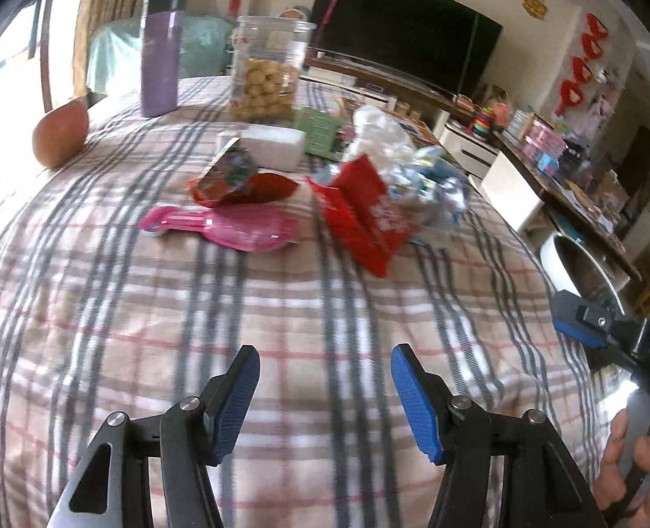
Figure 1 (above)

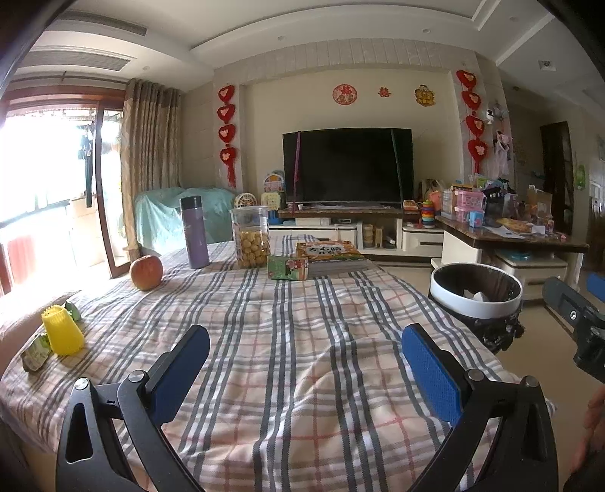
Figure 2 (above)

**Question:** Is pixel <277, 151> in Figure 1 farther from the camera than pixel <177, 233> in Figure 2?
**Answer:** no

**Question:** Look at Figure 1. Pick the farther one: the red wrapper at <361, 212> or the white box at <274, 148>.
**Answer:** white box

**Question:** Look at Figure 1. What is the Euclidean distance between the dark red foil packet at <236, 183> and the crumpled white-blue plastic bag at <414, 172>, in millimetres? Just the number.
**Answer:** 114

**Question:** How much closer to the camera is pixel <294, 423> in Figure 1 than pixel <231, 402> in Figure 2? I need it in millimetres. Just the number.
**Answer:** 85

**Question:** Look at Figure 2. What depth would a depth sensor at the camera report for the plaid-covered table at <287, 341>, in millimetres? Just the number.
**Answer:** 296

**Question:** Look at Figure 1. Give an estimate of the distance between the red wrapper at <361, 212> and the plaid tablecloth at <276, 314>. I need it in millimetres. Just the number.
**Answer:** 76

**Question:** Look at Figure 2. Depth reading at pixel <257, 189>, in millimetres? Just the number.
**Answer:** 2390

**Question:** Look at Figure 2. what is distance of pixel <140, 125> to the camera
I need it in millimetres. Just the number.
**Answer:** 1679

